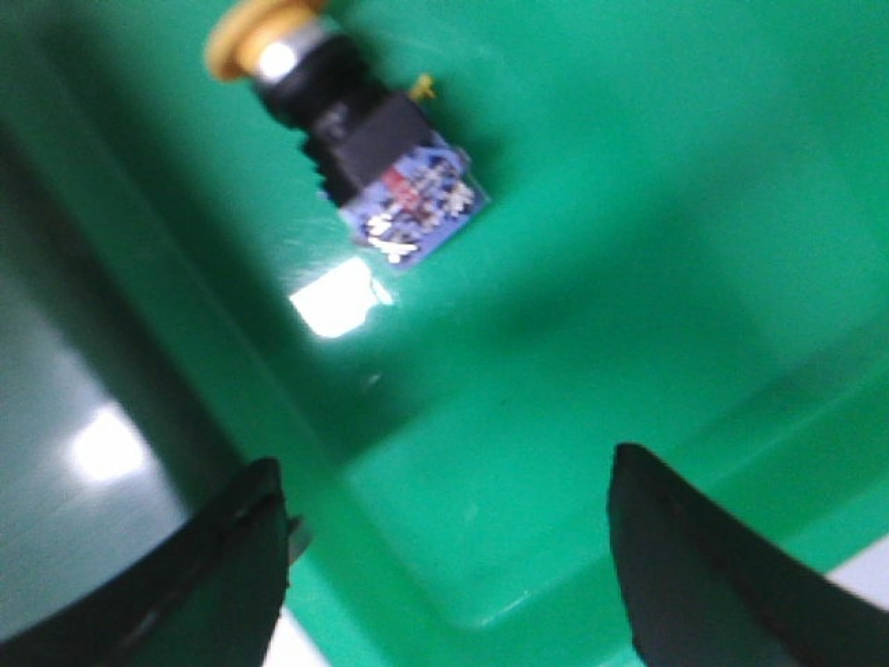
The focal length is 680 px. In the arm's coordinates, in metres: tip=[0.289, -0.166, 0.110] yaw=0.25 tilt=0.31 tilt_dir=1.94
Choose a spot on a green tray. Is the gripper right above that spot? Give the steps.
Green tray: at (668, 284)
Going straight down, the gripper lands at: (466, 402)
Error right in the picture ≈ 0.064 m
Error up in the picture ≈ 0.035 m
Picture right, in the arm's axes = (cos(yaw), sin(yaw)) = (cos(0.25), sin(0.25)) = (0.969, 0.247)
Picture up, in the arm's axes = (-sin(yaw), cos(yaw)) = (-0.247, 0.969)
Move = error right × picture right + error up × picture up = 0.064 × (0.969, 0.247) + 0.035 × (-0.247, 0.969) = (0.053, 0.050) m
Target = tip + move = (0.289, -0.166) + (0.053, 0.050) = (0.342, -0.116) m
Distance to move = √(0.053² + 0.050²) = 0.073 m
Lined up (within 0.02 m)? 0.073 ≥ 0.02, so no
